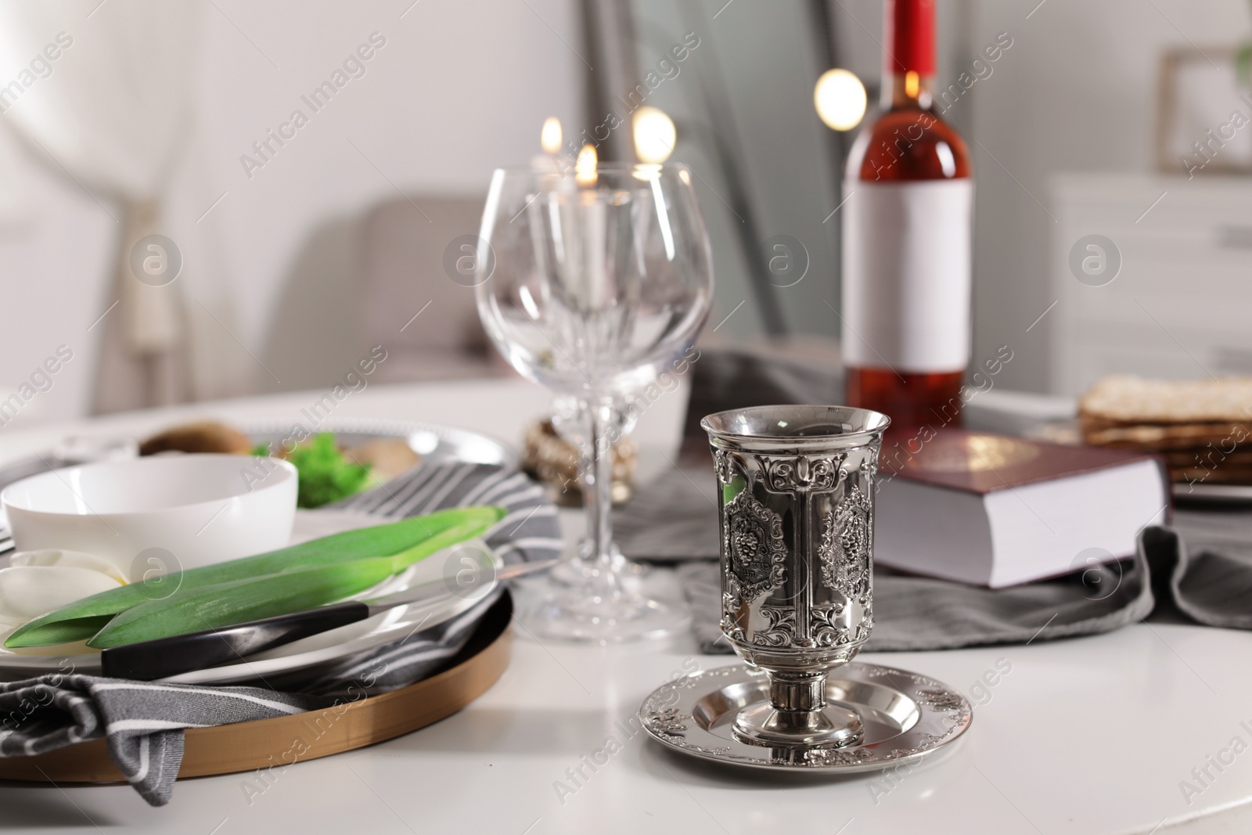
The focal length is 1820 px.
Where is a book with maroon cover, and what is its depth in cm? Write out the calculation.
Pixel: (1012, 507)
Endpoints: (876, 512), (1167, 502)
Apparent size = sqrt((1167 - 876)^2 + (512 - 502)^2) = 291 px
Real size ≈ 14.4 cm
Distance = focal length * real size / apparent size = 1820 * 14.4 / 291 = 90.1 cm
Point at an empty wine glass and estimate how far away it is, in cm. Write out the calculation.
Pixel: (595, 340)
Endpoints: (591, 159), (602, 640)
Apparent size = sqrt((602 - 591)^2 + (640 - 159)^2) = 481 px
Real size ≈ 23.4 cm
Distance = focal length * real size / apparent size = 1820 * 23.4 / 481 = 88.5 cm
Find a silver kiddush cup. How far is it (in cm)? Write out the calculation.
Pixel: (798, 559)
Endpoints: (795, 406), (798, 746)
Apparent size = sqrt((798 - 795)^2 + (746 - 406)^2) = 340 px
Real size ≈ 13.1 cm
Distance = focal length * real size / apparent size = 1820 * 13.1 / 340 = 70.1 cm
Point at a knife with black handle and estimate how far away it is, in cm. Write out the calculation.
Pixel: (277, 631)
Endpoints: (100, 669), (559, 559)
Apparent size = sqrt((559 - 100)^2 + (669 - 559)^2) = 472 px
Real size ≈ 18.5 cm
Distance = focal length * real size / apparent size = 1820 * 18.5 / 472 = 71.3 cm
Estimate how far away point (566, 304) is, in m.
0.887
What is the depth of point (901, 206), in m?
0.980
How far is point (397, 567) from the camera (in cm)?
78.3
